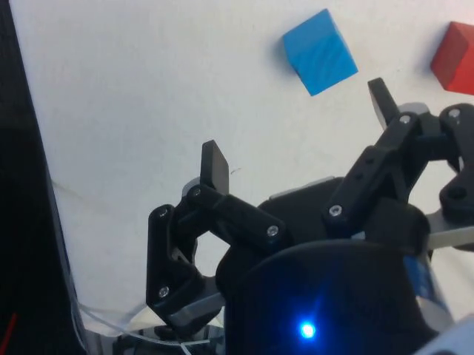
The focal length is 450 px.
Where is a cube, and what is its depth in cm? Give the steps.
Pixel: (321, 52)
Opposite edges: (301, 24), (334, 84)
Apparent size = √((334 - 301)² + (84 - 24)²) = 68 px
Real size ≈ 6.7 cm
Depth = focal length × real size / apparent size = 450 × 6.7 / 68 = 44.3 cm
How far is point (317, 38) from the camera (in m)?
0.406
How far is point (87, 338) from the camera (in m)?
0.839
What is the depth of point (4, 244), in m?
1.012
